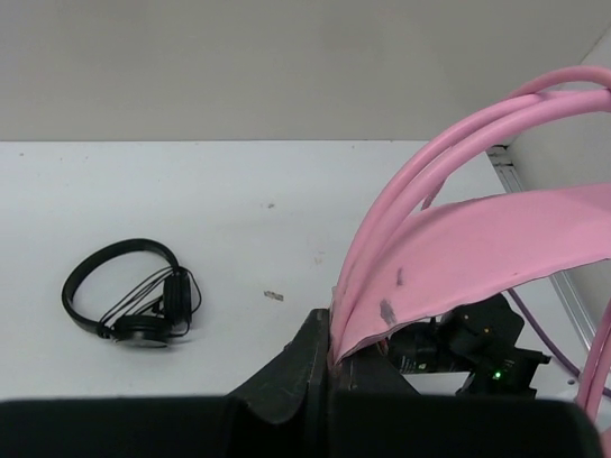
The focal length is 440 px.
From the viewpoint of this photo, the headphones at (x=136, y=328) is 0.532 meters away.
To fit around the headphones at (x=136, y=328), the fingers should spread 0.174 meters.
